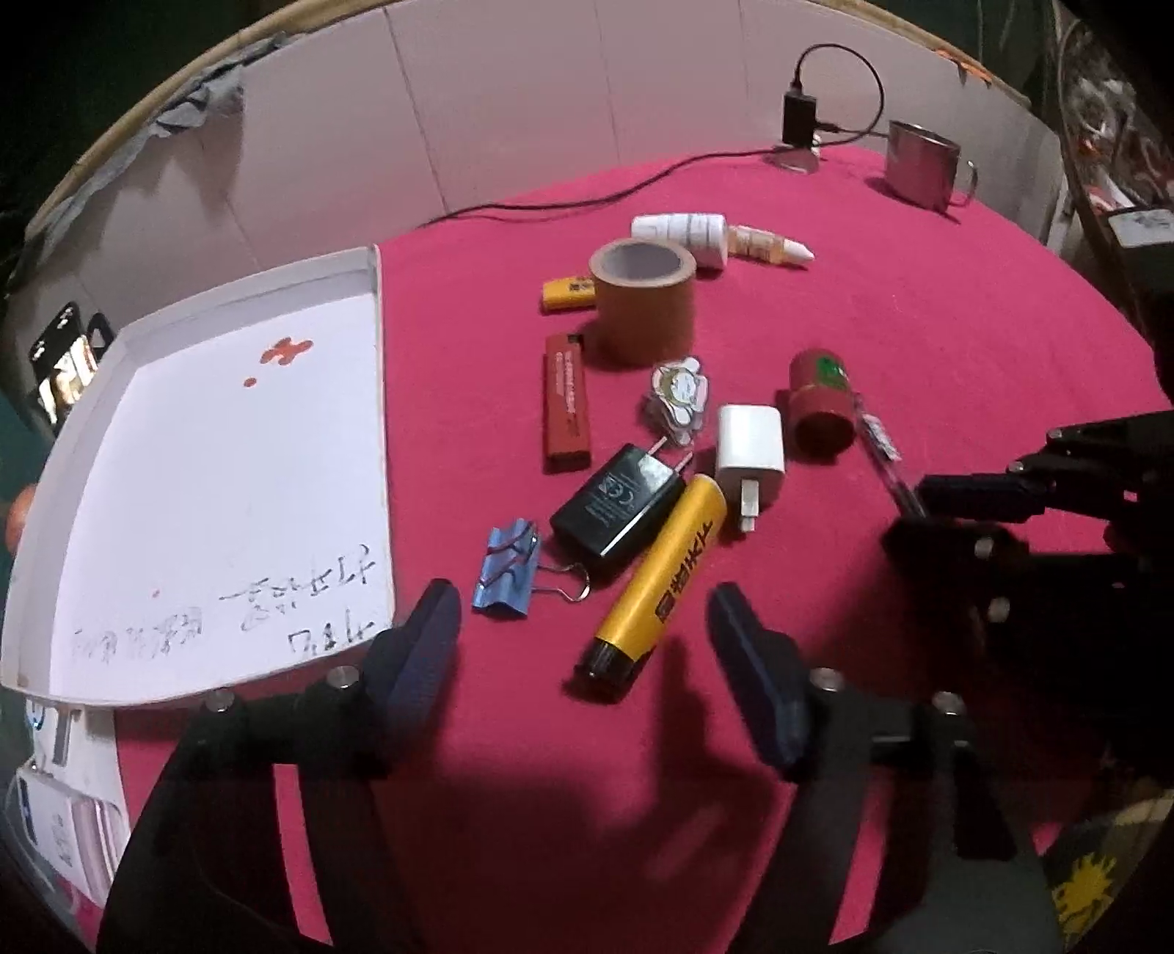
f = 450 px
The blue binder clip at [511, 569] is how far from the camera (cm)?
I'd say 15.1 cm.

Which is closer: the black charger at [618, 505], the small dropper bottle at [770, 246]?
The black charger, I think.

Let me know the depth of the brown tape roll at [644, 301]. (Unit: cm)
18.9 cm.

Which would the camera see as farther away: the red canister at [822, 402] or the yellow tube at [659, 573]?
That would be the red canister.

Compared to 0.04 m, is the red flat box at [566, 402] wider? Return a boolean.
False

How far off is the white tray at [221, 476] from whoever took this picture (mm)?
Depth: 188 mm.

